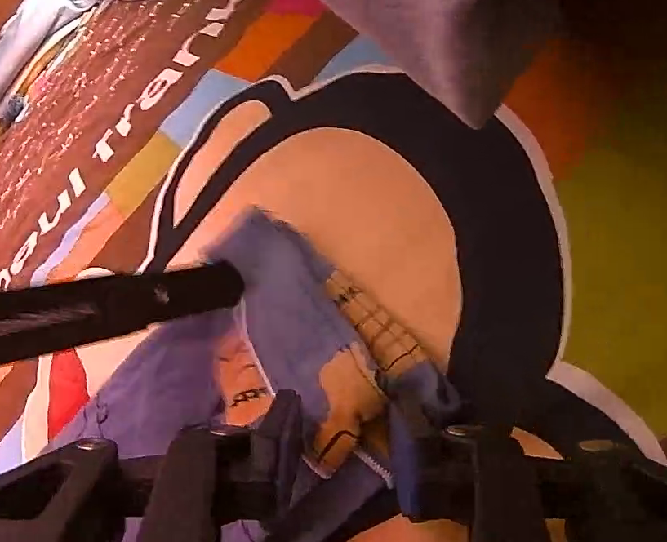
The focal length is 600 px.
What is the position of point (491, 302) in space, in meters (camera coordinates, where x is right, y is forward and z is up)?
(0.046, 0.175, -0.009)

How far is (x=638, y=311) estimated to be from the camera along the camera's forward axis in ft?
0.467

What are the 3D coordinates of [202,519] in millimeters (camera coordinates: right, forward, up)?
(-16, 69, -30)

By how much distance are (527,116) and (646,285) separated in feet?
0.266

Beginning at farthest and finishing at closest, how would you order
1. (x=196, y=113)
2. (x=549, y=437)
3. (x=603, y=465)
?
(x=196, y=113) > (x=549, y=437) > (x=603, y=465)

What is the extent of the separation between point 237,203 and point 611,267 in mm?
201

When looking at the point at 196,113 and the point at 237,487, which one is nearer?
the point at 237,487

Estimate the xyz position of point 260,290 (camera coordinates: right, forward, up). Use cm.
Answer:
(-2.6, 21.8, -0.7)

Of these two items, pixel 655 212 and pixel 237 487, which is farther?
pixel 655 212

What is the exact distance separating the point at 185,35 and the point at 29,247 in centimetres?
25.5

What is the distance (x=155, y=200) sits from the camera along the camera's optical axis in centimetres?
38.3

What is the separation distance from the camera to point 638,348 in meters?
0.139

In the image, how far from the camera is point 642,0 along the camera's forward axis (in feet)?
0.607

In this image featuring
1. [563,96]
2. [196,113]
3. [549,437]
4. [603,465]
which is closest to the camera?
[603,465]

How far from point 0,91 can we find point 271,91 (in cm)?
130.2

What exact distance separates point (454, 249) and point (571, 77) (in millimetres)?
74

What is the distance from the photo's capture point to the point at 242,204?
30.6 cm

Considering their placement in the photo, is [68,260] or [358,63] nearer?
[358,63]

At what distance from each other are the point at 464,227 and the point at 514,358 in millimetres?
53

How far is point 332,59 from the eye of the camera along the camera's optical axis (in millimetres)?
314

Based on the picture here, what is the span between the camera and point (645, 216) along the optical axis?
15.3cm

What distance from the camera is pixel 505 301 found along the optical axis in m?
0.172

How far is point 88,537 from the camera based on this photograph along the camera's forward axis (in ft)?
0.233
